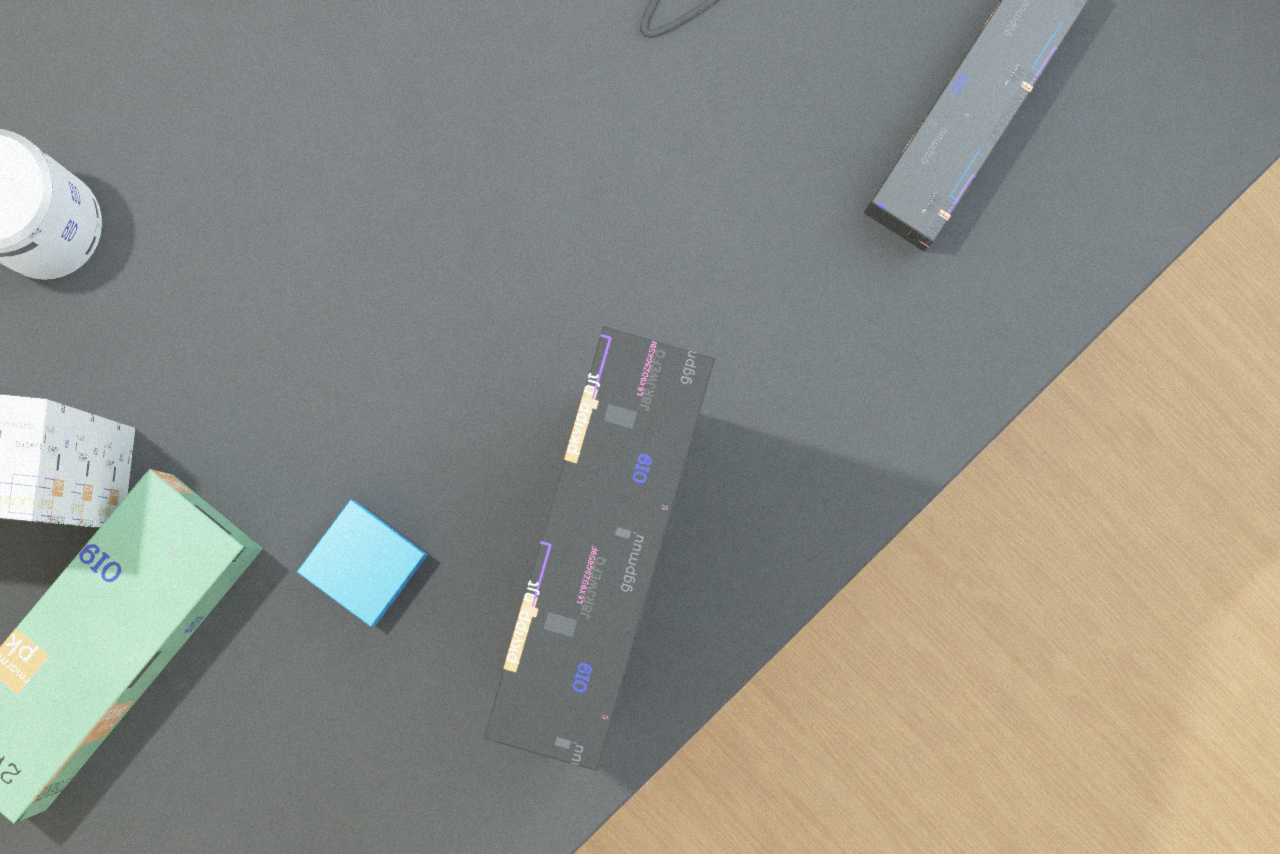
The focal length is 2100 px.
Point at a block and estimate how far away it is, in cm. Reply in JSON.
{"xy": [362, 563], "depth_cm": 121.4}
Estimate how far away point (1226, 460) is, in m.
1.909
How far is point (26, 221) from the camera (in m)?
1.129
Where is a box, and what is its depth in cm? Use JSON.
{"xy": [599, 549], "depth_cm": 94.9}
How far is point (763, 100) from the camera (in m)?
1.265
